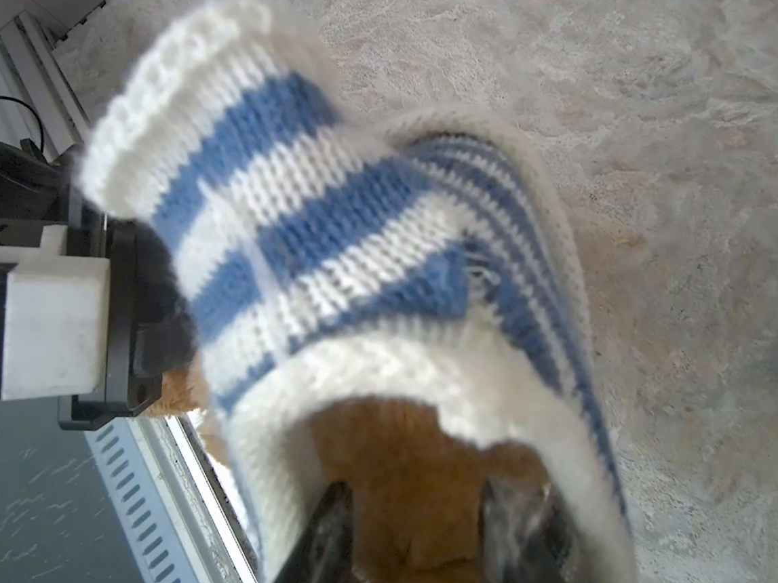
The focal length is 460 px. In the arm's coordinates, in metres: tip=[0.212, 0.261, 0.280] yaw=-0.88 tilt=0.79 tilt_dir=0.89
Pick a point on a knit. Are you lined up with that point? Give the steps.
Knit: pixel (379, 268)
Where the gripper would land if it went straight down: (472, 428)
Error right in the image ≈ 0.007 m (measured parallel to the ground, though from here the point appears left of the landing spot)
Error up in the image ≈ 0.035 m
Image right, in the arm's axes = (cos(yaw), sin(yaw)) = (cos(-0.88), sin(-0.88)) = (0.637, -0.771)
Image up, in the arm's axes = (-sin(yaw), cos(yaw)) = (0.771, 0.637)
Move = error right * image right + error up * image up = 0.007 * (0.637, -0.771) + 0.035 * (0.771, 0.637) = (0.031, 0.017) m
New position = tip + move = (0.212, 0.261) + (0.031, 0.017) = (0.243, 0.278) m
Length of the move = sqrt(0.031^2 + 0.017^2) = 0.035 m
Lined up (within 0.02 m)? 0.035 >= 0.02, so no
